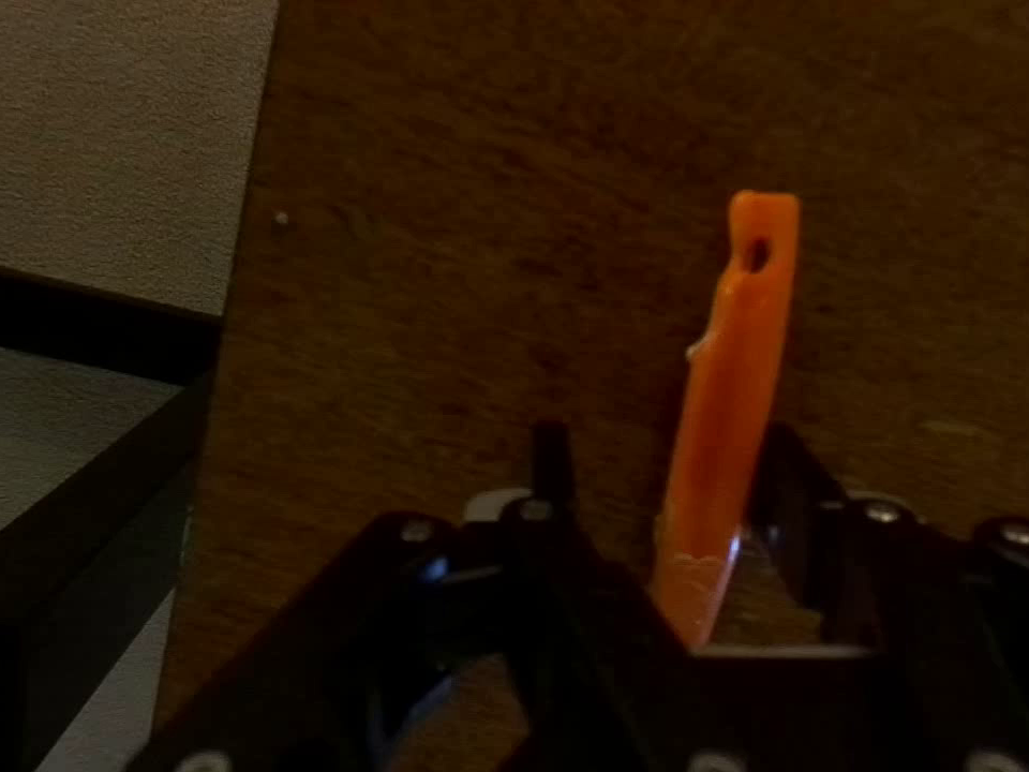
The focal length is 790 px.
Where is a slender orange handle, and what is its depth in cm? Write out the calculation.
Position in the image: (736, 376)
Edge pixels: (682, 410), (766, 425)
Span in the image = sqrt((766 - 682)**2 + (425 - 410)**2) = 85 px
Real span ~ 1.7 cm
Distance from the camera = focal length * real span / span in the image = 790 * 1.7 / 85 = 15.8 cm
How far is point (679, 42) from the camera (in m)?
0.147
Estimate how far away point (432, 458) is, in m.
0.174
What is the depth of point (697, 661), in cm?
8.8
